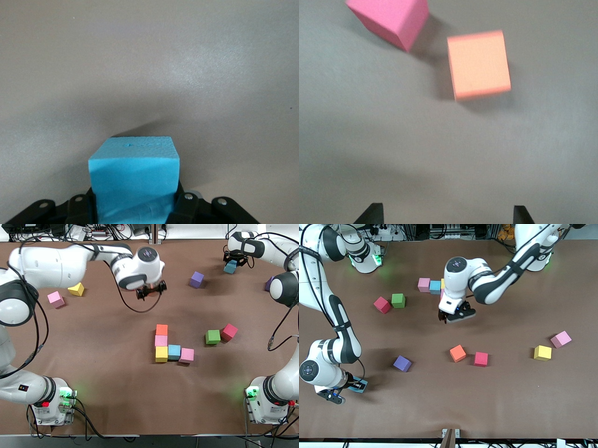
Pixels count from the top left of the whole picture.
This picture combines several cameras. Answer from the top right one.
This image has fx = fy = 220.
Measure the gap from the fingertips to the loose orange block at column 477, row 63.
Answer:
~15.6 cm.
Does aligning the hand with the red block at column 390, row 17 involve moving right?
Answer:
No.
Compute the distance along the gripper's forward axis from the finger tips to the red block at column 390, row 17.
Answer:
~7.9 cm.
